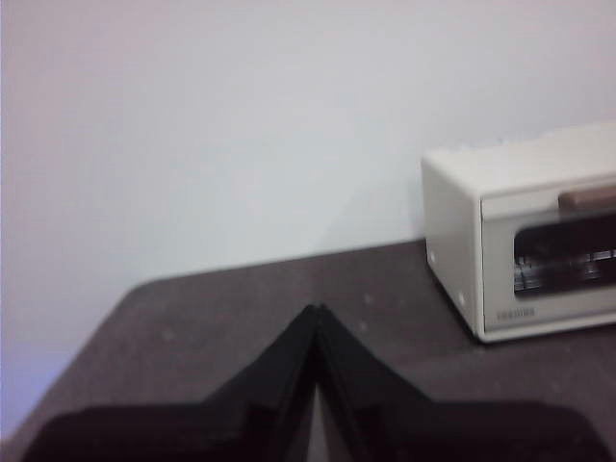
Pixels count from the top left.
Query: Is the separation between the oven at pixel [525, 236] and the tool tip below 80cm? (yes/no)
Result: Yes
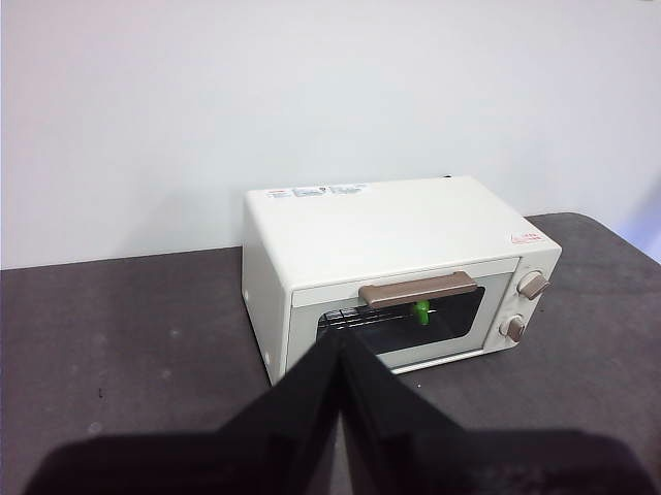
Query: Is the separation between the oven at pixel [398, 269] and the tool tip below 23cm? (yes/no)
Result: No
